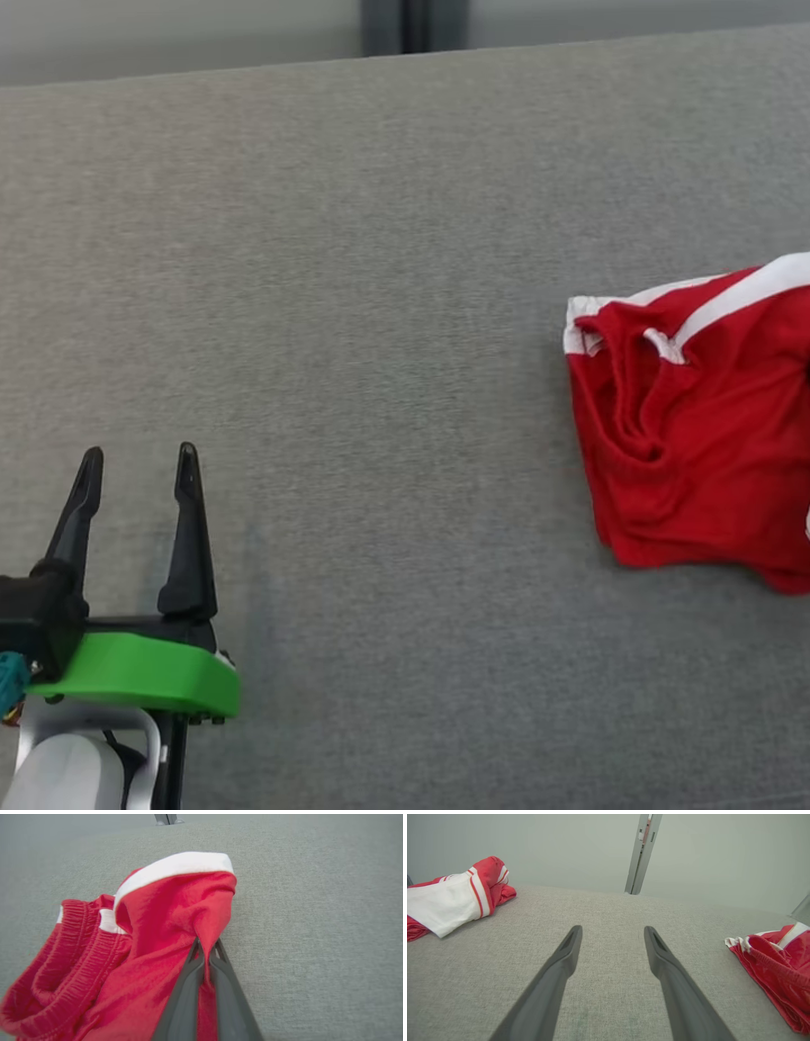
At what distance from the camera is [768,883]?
0.728 metres

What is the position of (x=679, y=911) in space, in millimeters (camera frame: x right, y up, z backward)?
(165, 25, -354)

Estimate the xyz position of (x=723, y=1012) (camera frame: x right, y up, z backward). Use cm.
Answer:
(13.4, -10.4, -17.3)

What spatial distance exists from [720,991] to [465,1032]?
0.916 ft

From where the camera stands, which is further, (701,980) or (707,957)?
(707,957)

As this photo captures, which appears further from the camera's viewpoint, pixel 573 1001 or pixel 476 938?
pixel 476 938

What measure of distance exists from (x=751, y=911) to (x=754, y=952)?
31.6 centimetres

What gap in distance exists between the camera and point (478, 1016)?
5.44 inches

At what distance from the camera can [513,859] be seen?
0.611m

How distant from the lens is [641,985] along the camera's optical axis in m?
0.185

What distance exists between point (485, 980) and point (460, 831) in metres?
0.685

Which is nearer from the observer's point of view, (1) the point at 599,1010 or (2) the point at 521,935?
(1) the point at 599,1010

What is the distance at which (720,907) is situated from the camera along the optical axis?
1.394 feet

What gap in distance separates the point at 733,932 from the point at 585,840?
553 millimetres

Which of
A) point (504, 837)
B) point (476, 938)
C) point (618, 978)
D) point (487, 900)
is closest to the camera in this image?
point (618, 978)

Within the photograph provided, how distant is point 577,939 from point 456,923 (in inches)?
9.01

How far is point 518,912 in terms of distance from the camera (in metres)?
0.268

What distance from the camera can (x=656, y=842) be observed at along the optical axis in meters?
0.602

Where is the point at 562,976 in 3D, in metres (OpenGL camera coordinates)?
(-0.022, -0.026, -0.074)

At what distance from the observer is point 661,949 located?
84mm

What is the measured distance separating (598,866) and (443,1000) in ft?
1.982

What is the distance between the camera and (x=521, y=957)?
194mm

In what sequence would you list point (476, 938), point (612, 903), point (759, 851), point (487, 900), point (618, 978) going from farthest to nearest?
point (759, 851) → point (612, 903) → point (487, 900) → point (476, 938) → point (618, 978)
